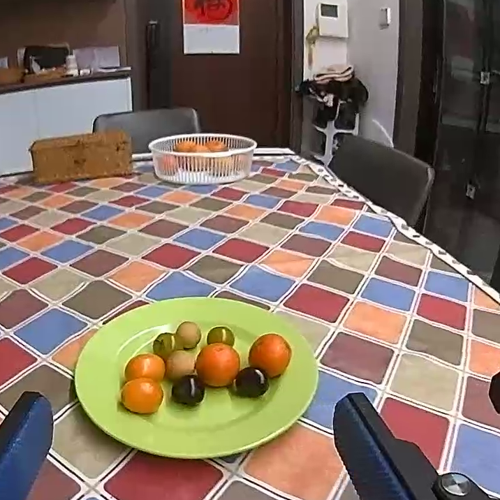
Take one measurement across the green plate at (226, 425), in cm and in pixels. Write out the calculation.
Physical size ≈ 21.4 cm
Edge pixels: (75, 378), (317, 378)
Size in pixels = 317 − 75 = 242 px
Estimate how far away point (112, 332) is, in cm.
43.0
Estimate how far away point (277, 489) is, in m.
0.283
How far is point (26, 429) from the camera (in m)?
0.103
